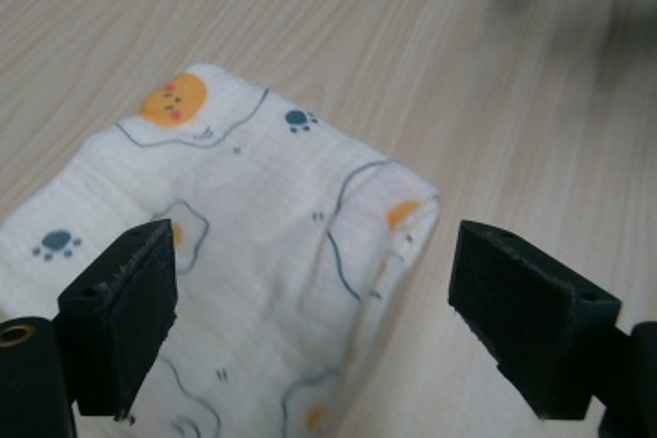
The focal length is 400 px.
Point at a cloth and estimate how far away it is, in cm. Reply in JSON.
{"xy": [302, 214], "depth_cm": 17.0}
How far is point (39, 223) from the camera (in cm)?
17.2
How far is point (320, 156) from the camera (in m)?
0.18
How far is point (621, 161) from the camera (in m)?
0.19
